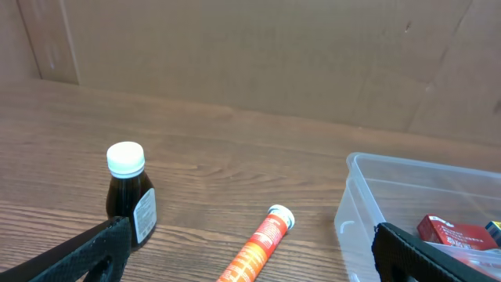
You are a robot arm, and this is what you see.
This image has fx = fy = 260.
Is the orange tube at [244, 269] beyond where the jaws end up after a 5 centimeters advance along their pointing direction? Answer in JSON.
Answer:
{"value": true}
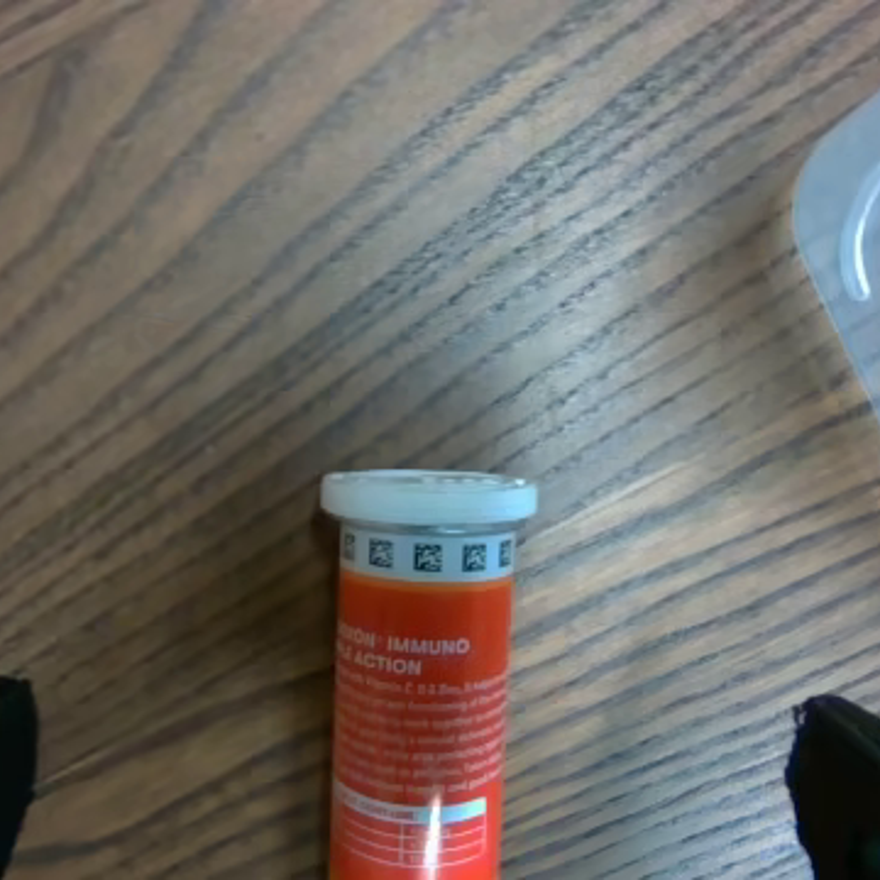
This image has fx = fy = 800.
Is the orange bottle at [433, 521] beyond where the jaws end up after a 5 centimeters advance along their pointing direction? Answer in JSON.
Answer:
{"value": false}
